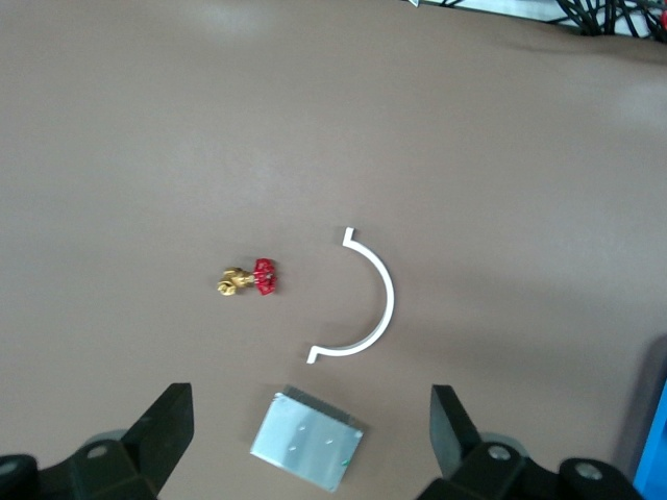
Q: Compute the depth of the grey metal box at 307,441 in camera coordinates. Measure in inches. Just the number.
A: 21.9
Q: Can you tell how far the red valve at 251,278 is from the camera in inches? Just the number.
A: 22.1
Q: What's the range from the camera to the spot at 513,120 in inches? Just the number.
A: 21.4
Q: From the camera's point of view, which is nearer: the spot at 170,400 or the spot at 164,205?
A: spot at 170,400
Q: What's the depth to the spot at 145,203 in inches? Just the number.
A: 23.4
